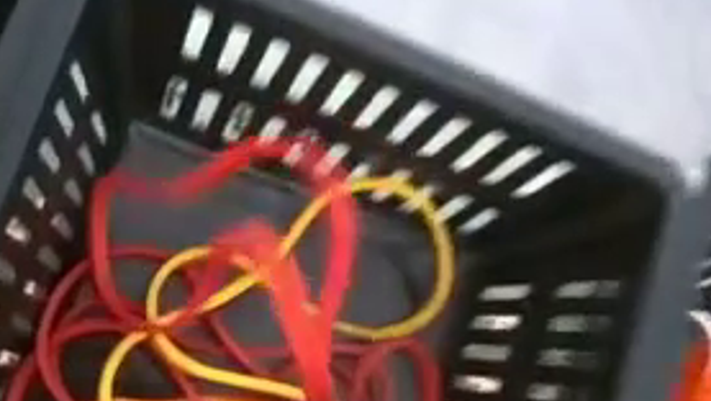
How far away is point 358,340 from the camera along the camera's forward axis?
7.06 inches

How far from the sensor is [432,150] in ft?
0.533

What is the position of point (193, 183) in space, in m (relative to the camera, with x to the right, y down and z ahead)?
(-0.034, -0.003, 0.174)

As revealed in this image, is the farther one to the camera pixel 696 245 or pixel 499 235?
pixel 499 235

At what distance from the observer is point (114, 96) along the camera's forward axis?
0.521ft

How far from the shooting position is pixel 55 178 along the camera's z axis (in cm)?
13.9

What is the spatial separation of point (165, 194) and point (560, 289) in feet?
0.268

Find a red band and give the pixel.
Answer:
(311, 353)

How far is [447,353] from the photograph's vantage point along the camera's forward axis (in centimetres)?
18.5

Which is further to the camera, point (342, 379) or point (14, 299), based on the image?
point (342, 379)

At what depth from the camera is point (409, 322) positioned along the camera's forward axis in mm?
182

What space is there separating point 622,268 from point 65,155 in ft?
0.329

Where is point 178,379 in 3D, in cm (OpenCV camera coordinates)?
(-3.5, 3.5, 16.0)

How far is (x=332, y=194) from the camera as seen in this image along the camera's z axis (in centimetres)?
18.2

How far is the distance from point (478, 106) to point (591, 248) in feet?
0.124

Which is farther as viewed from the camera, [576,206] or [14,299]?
[576,206]

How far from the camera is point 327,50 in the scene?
5.61 inches
